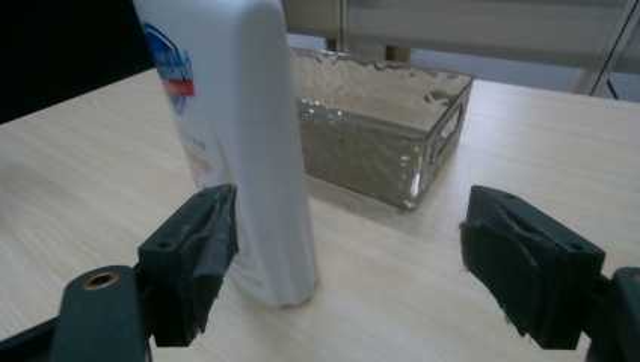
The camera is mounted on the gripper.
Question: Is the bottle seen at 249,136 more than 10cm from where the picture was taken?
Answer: yep

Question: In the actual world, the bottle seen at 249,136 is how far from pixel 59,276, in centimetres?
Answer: 22.5cm

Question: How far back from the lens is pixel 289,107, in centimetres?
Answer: 15.3cm

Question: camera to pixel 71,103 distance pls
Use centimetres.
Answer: 52.8cm

